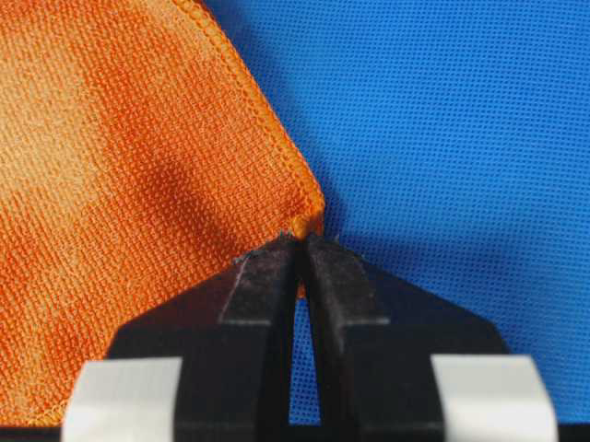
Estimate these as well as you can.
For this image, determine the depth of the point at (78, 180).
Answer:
roughly 6.5 inches
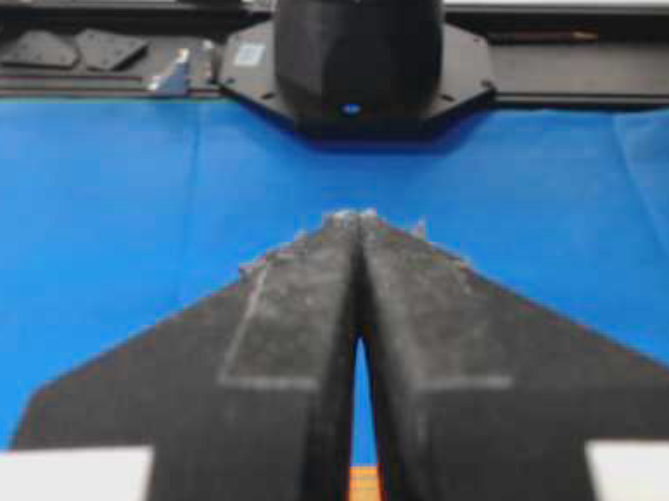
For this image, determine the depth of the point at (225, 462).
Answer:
roughly 3.3 inches
